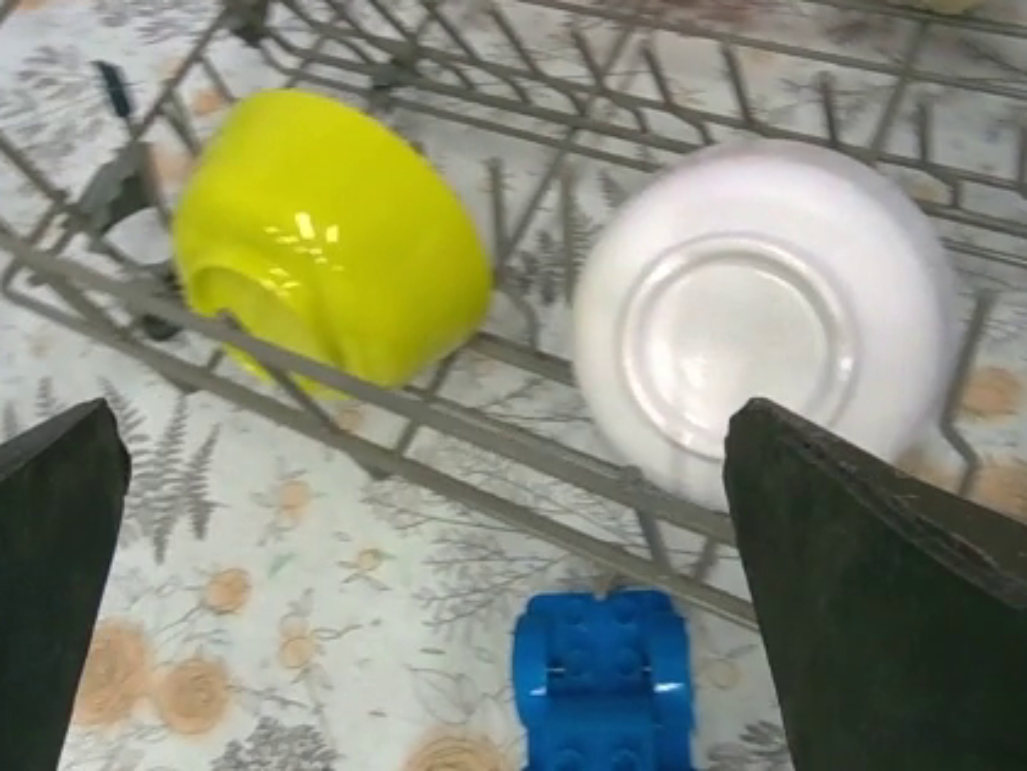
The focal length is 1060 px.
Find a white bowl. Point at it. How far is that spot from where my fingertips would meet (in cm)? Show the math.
Where the fingertips would meet: pixel (421, 425), depth ≈ 14.9 cm
White bowl: pixel (762, 318), depth ≈ 26.9 cm
Ahead = object depth - fingertip depth = 26.9 - 14.9 = 12.0 cm
Right of the fingertips ≈ 8.6 cm
Down from the fingertips ≈ -1.2 cm
Straight-line distance = sqrt(ahead^2 + right^2 + down^2) = sqrt(12.0^2 + 8.6^2 + (-1.2)^2) = 14.8 cm
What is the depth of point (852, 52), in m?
0.441
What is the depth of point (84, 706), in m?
0.400
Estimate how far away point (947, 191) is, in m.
0.400
